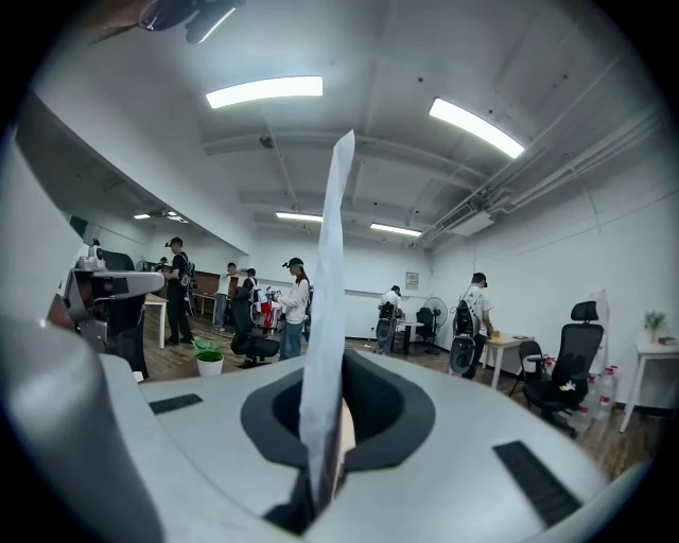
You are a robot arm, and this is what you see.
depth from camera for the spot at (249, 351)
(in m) ~1.64 metres
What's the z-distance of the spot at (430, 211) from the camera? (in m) ~3.51 metres
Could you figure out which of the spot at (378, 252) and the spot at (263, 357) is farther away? the spot at (378, 252)
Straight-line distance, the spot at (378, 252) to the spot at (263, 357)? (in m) ~4.10 metres
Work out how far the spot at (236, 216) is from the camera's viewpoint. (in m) ~3.60 metres
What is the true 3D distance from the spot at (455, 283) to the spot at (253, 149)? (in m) ~5.31 metres
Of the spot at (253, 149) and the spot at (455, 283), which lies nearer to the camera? the spot at (253, 149)
